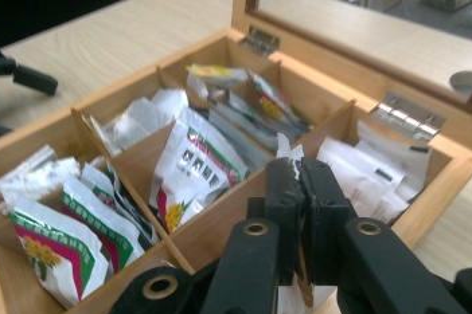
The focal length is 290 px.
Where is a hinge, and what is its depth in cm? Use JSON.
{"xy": [262, 43], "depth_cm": 24.4}
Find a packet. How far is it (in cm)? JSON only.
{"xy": [201, 167], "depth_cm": 18.2}
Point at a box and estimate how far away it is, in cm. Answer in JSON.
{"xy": [335, 101], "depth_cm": 20.0}
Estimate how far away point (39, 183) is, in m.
0.171
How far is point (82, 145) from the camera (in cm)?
22.3
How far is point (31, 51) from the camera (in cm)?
42.2
